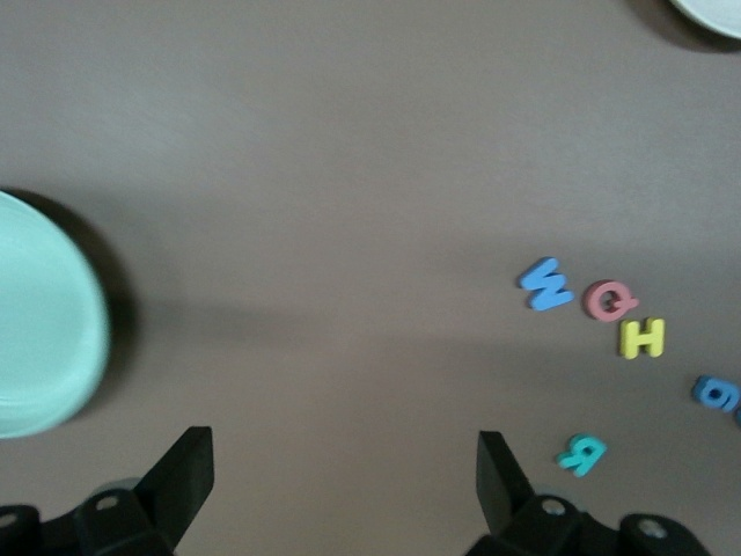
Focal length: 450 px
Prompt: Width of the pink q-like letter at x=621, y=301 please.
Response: 3.5 cm

